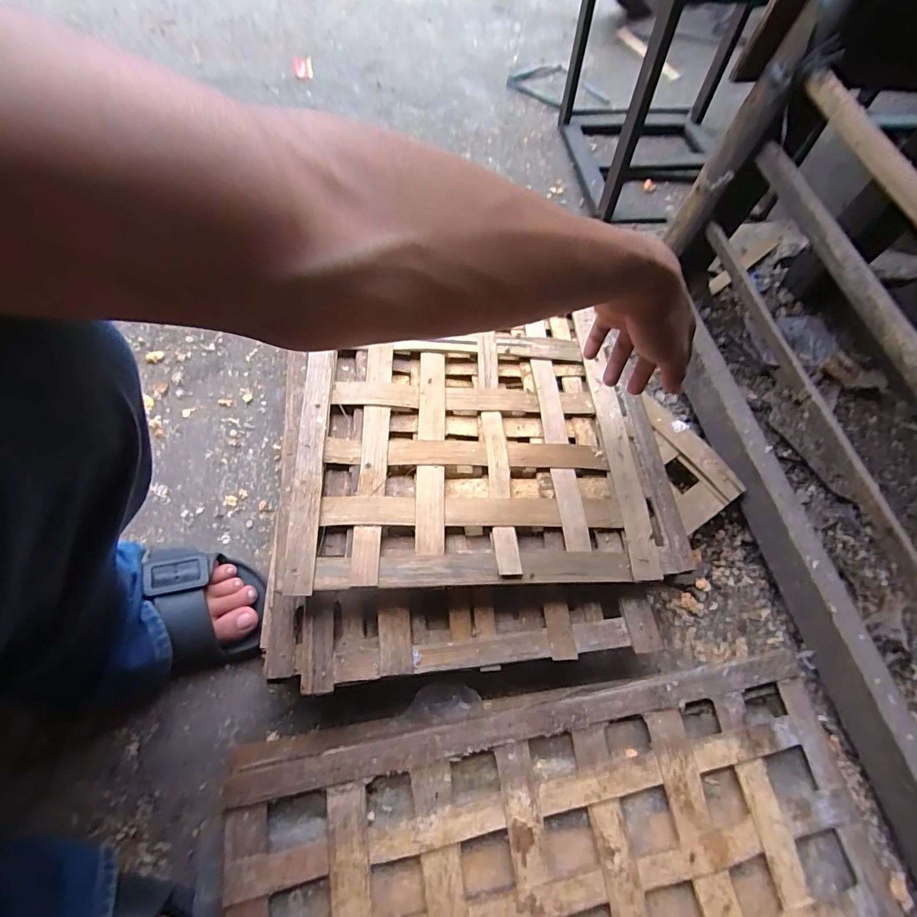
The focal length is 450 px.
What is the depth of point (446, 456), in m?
0.48
